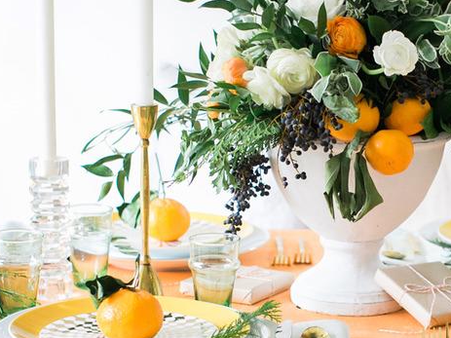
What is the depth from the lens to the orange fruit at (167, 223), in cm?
169.4
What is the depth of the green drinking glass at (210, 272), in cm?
139.2
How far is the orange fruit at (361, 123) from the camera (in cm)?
134.7
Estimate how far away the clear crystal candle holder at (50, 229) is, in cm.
151.7
